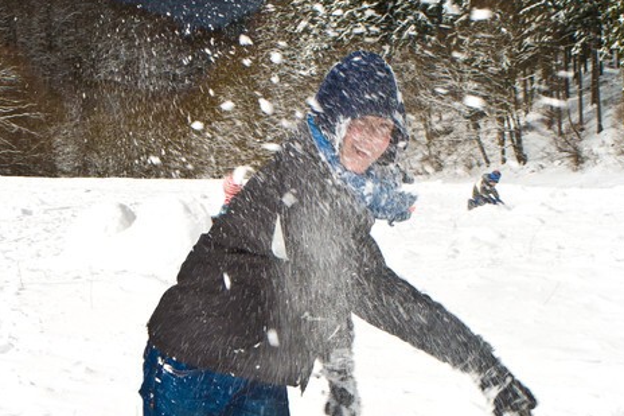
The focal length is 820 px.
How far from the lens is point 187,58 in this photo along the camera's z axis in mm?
53342

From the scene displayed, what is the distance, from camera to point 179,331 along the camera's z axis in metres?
2.61

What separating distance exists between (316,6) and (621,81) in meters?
41.7

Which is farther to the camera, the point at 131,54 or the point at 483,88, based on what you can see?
the point at 131,54

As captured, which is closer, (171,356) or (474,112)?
(171,356)

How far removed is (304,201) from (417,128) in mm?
55845

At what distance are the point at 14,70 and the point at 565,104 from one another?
37.6 m

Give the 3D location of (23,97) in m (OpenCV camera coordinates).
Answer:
(-20.30, -7.77, 57.00)

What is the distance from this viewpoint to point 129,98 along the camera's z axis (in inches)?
2871

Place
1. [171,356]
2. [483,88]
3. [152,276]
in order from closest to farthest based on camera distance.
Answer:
[171,356] < [152,276] < [483,88]

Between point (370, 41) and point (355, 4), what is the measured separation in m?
5.39

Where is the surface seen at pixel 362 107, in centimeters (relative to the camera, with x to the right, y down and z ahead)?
(15, -32, 267)

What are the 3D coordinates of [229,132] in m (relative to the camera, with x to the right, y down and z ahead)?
(-4.42, -3.94, 43.66)

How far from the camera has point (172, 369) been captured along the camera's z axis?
103 inches

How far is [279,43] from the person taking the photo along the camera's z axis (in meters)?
15.9

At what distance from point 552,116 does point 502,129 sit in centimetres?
798

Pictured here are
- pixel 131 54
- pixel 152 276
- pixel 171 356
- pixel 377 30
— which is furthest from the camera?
pixel 131 54

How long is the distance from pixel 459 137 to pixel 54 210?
129 feet

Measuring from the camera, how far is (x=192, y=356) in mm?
2561

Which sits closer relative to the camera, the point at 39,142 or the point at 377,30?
the point at 377,30

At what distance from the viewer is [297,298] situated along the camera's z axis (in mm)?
2700

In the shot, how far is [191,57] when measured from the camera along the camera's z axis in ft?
171

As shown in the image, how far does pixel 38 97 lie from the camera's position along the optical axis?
61322mm
